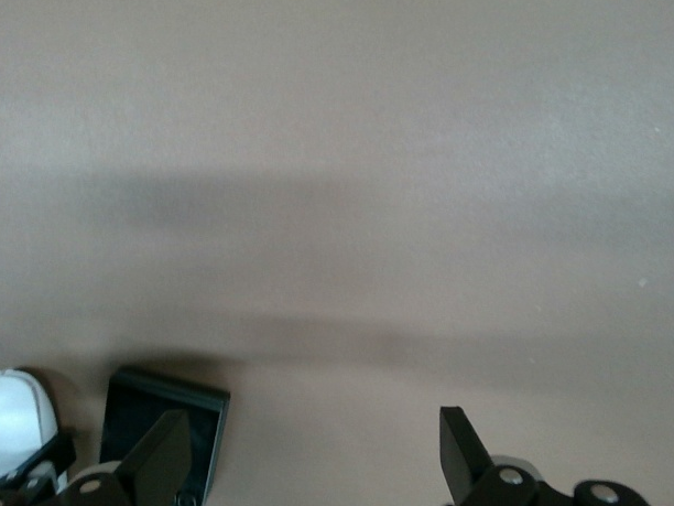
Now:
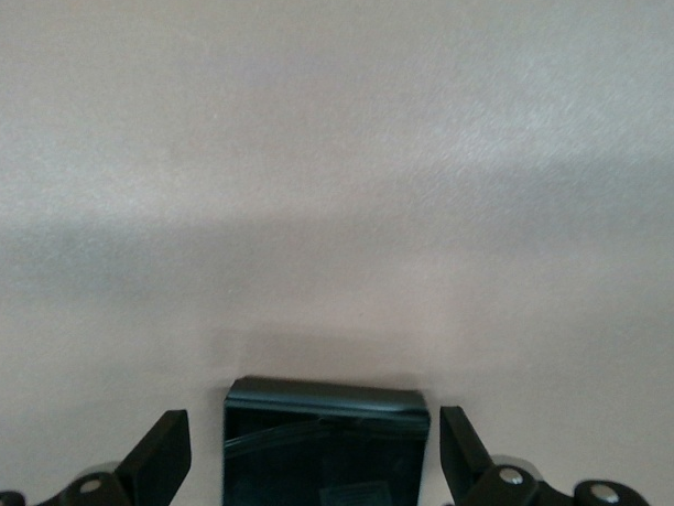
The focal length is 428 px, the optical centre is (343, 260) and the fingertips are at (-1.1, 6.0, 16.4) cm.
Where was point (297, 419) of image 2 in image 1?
[150, 395]
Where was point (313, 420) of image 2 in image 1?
[158, 397]
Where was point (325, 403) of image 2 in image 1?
[167, 387]
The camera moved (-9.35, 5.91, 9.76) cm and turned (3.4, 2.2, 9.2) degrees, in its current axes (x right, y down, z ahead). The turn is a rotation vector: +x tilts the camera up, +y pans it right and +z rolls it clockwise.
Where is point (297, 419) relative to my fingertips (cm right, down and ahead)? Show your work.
Match in image 1: (150, 395)
Lens distortion: small
Without the rotation = (150, 395) rotated by (-3.4, -2.2, -9.2) degrees = (152, 458)
Shift in x = 152 - 297 = -145 px
Pixels from centre = 152 - 343 = -191 px
Depth = (focal length * move right - pixels from centre * move ahead) / shift = (428 * (-9.35) - (-191) * 9.76) / (-145) = (-4001.8 - (-1864.16)) / (-145) = -2137.64 / (-145) = 14.7 cm
Right of the camera = (x - centre x) * depth / focal length = (297 - 343) * 14.7 / 428 = -1.6 cm
Down from the camera = (y - centre y) * depth / focal length = (419 - 260) * 14.7 / 428 = 5.5 cm
From the fingertips = (right, down, depth) - fingertips = (-1.6, 5.5, 14.7) - (-1.1, 6.0, 16.4) = (-0.5, -0.5, -1.7) cm
If I closed now, would that point be between the fingertips? yes
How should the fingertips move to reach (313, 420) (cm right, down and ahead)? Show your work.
Match in image 1: (158, 397)
Lens distortion: small
Without the rotation = (158, 397) rotated by (-3.4, -2.2, -9.2) degrees = (161, 459)
Shift in x = 161 - 313 = -152 px
Pixels from centre = 161 - 343 = -182 px
Depth = (focal length * move right - pixels from centre * move ahead) / shift = (428 * (-9.35) - (-182) * 9.76) / (-152) = (-4001.8 - (-1776.32)) / (-152) = -2225.48 / (-152) = 14.6 cm
Right of the camera = (x - centre x) * depth / focal length = (313 - 343) * 14.6 / 428 = -1.0 cm
Down from the camera = (y - centre y) * depth / focal length = (420 - 260) * 14.6 / 428 = 5.5 cm
From the fingertips = (right, down, depth) - fingertips = (-1.0, 5.5, 14.6) - (-1.1, 6.0, 16.4) = (0.1, -0.5, -1.8) cm
If I closed now, would that point be between the fingertips? yes
